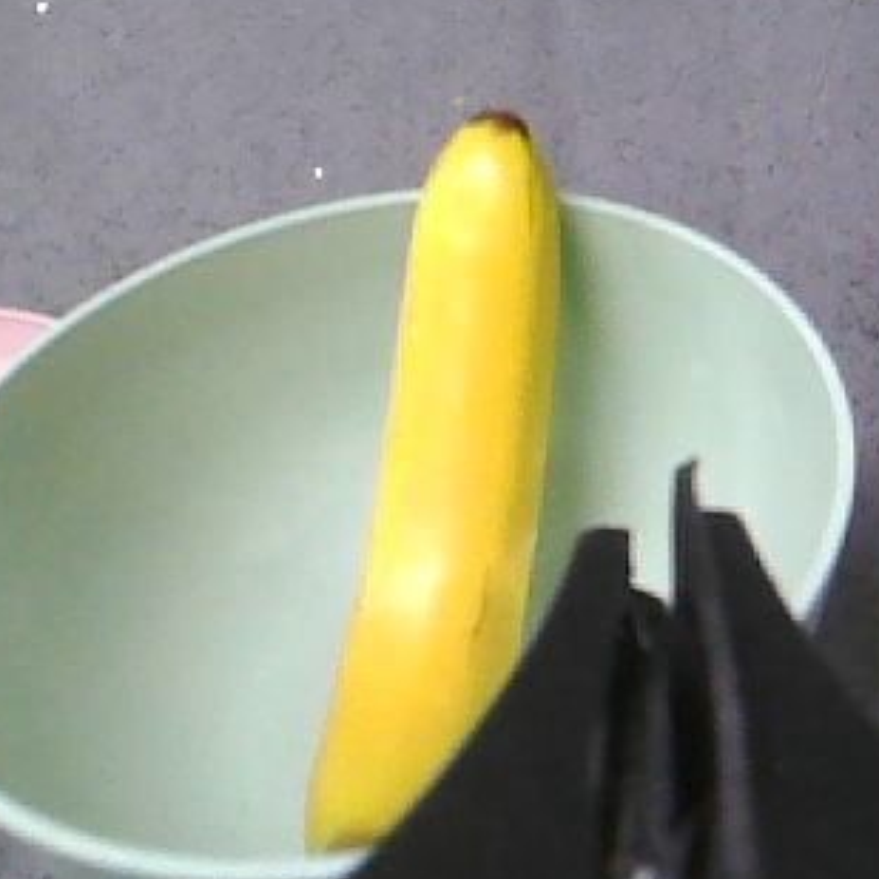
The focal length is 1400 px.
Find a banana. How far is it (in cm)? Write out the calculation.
Position in the image: (433, 635)
Endpoints: (381, 475), (538, 504)
Span in pixels = sqrt((538 - 381)^2 + (504 - 475)^2) = 160 px
Real span: about 3.8 cm
Distance = focal length * real span / span in pixels = 1400 * 3.8 / 160 = 33.2 cm
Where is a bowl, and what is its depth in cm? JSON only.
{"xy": [123, 564], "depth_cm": 34.7}
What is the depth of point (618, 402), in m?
0.378
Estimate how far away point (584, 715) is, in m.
0.083
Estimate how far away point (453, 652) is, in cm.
30.9
